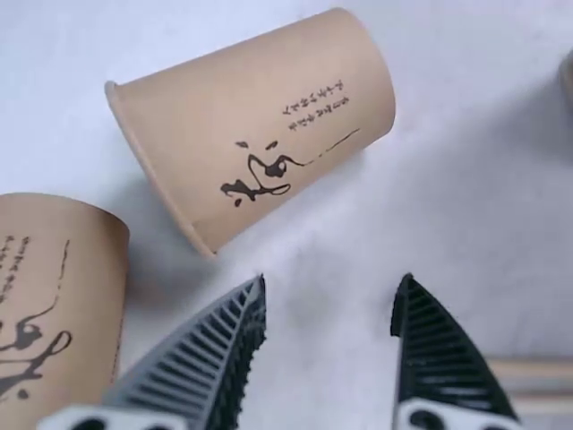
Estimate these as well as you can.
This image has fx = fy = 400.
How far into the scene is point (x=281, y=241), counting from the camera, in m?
approx. 0.173 m
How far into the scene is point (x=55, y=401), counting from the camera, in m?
approx. 0.114 m
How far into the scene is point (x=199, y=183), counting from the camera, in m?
approx. 0.118 m
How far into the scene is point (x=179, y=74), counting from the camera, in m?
approx. 0.123 m
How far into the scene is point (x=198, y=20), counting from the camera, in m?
approx. 0.220 m
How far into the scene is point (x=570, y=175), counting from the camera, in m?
approx. 0.151 m
